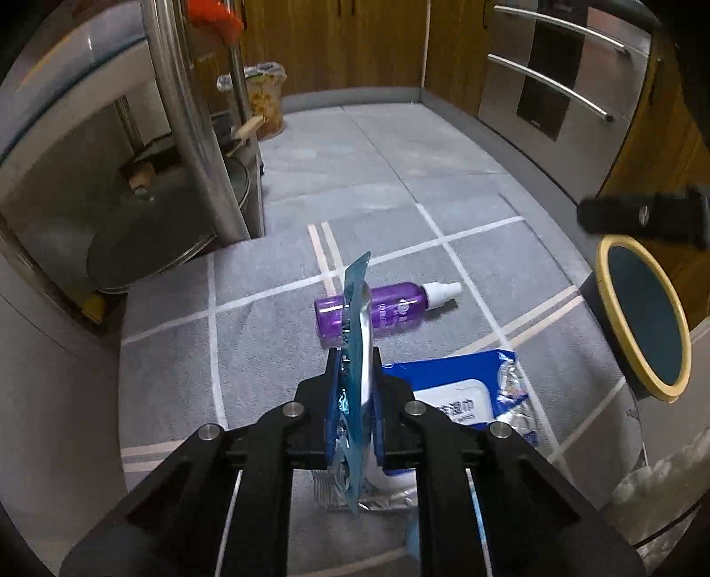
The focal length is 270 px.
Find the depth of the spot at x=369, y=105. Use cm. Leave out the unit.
115.0
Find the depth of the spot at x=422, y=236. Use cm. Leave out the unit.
28.6
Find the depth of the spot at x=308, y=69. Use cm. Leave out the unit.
93.4
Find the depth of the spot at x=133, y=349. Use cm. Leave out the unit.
20.9
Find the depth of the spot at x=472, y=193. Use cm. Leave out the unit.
71.4
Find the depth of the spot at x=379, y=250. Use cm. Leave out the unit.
27.5
